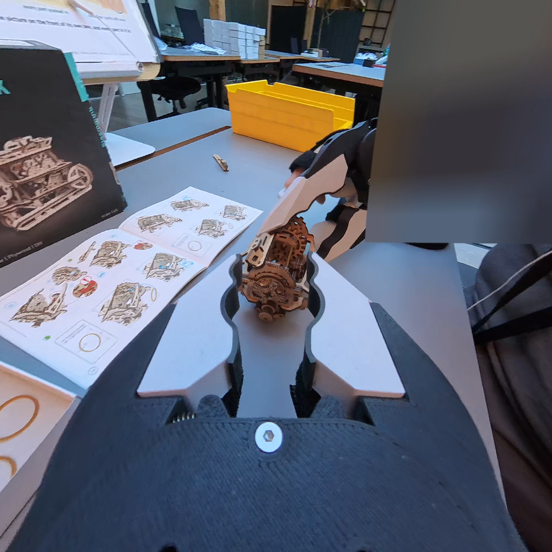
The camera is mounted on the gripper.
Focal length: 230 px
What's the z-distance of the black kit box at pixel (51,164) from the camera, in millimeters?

It's 241 mm away.

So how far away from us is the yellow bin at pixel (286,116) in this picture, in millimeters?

About 551 mm from the camera.

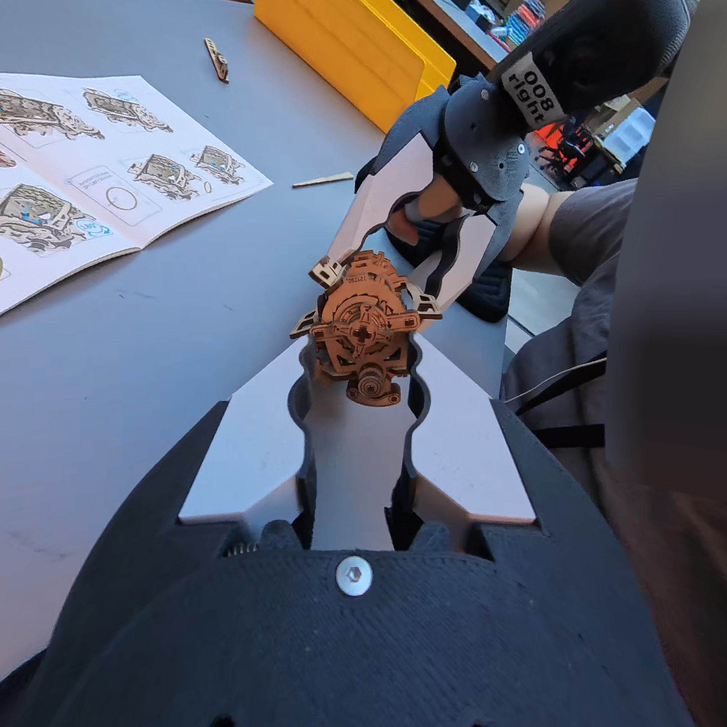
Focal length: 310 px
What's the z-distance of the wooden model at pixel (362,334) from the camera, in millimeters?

It's 141 mm away.

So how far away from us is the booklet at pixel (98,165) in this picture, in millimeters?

About 202 mm from the camera.

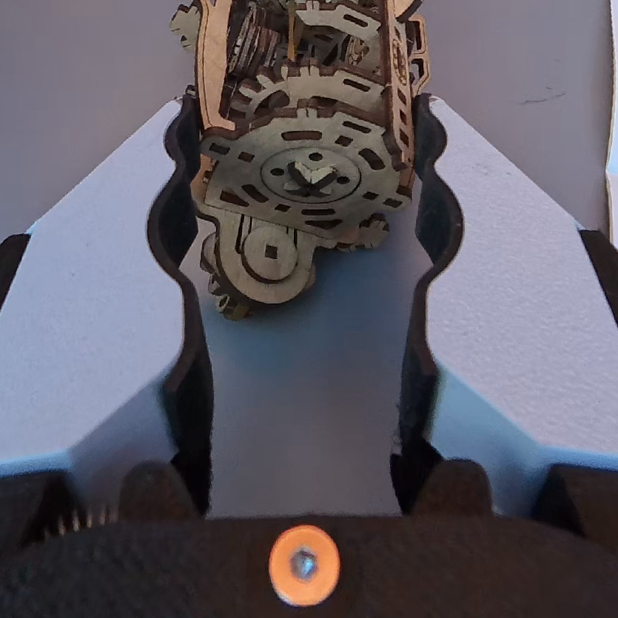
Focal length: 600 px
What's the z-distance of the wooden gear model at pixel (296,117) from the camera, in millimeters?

It's 122 mm away.

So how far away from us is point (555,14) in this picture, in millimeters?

About 222 mm from the camera.

